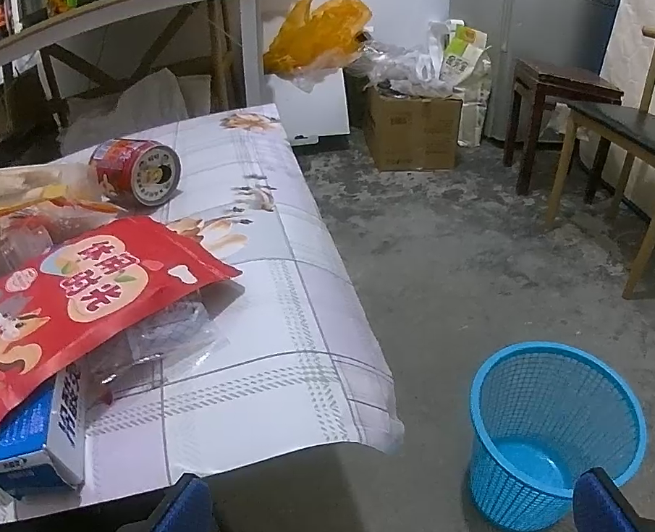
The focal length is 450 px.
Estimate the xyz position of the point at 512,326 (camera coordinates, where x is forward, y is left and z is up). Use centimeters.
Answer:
(91.8, -40.8, -12.4)

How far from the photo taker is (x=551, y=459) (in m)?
0.632

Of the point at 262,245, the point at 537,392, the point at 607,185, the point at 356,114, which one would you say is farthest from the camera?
the point at 356,114

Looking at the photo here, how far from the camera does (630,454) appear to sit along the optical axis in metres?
0.432

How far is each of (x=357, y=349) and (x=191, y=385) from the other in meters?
0.104

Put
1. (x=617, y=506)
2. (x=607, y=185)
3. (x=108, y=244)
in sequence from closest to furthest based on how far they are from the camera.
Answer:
(x=617, y=506) < (x=108, y=244) < (x=607, y=185)

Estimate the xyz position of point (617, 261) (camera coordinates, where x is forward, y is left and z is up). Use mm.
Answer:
(1106, -834, 48)

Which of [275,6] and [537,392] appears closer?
[537,392]

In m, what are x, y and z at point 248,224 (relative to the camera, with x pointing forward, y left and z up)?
(0.362, 0.065, 0.036)

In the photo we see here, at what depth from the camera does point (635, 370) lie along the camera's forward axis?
78.3 centimetres

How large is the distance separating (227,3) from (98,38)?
55.2 cm

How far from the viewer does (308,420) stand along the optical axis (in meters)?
0.206

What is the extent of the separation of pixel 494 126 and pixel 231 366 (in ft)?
5.844

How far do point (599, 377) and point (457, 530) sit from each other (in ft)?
1.047

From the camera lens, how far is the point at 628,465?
410 mm

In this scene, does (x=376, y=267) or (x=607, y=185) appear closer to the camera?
(x=376, y=267)

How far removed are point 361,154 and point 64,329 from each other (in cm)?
158.8

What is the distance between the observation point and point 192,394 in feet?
0.732

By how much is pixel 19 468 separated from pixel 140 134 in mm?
577

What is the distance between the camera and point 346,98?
1.814m

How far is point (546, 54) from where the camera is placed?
153.3 centimetres

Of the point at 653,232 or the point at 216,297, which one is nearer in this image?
the point at 216,297

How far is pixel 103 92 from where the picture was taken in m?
1.571
